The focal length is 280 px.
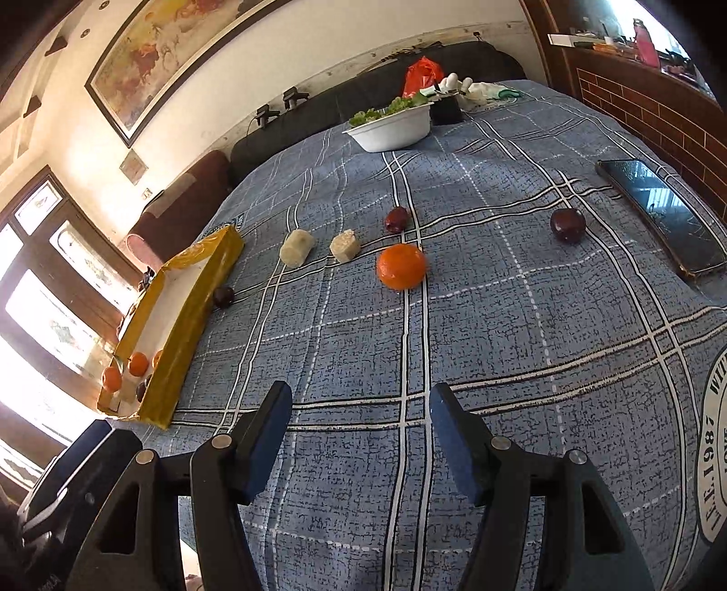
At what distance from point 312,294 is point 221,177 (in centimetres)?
187.1

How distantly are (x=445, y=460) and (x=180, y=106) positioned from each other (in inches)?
95.60

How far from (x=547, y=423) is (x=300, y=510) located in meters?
0.142

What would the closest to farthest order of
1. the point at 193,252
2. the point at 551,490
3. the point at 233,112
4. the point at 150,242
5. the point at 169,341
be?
the point at 551,490 → the point at 169,341 → the point at 193,252 → the point at 150,242 → the point at 233,112

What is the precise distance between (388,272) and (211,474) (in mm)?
164

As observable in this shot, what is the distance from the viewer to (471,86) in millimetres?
374

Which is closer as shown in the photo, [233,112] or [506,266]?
[506,266]

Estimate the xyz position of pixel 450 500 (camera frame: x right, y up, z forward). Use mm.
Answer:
(43, -88, 105)

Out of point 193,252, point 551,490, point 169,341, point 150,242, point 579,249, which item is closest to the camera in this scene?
point 551,490

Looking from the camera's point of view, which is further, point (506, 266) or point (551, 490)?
point (506, 266)

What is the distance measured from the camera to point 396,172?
33.0 cm

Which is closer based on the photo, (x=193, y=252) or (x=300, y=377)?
(x=300, y=377)

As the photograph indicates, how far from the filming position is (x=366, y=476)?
0.133m

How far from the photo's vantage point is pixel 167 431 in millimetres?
227

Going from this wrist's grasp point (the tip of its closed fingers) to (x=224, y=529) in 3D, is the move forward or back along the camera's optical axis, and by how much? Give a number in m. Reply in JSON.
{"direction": "back", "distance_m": 0.086}

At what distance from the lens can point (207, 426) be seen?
0.205 metres

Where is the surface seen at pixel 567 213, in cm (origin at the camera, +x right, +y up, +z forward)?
(15.0, 7.3, 15.0)

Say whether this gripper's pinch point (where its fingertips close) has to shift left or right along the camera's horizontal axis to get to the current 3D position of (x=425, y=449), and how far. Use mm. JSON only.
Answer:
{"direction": "right", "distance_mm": 33}

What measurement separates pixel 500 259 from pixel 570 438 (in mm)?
131

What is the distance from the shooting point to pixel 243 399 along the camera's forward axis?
0.695 ft

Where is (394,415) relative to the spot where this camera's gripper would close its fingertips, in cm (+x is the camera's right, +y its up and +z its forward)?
(1.9, -2.1, 2.1)

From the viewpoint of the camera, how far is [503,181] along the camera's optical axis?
22.4cm

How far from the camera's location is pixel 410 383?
0.158 m

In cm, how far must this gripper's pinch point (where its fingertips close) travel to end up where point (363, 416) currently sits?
3.7

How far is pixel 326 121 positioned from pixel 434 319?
1572 millimetres

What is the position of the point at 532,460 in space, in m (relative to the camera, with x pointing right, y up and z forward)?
(0.053, -0.045, 0.065)

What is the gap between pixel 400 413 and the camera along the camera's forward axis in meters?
0.150
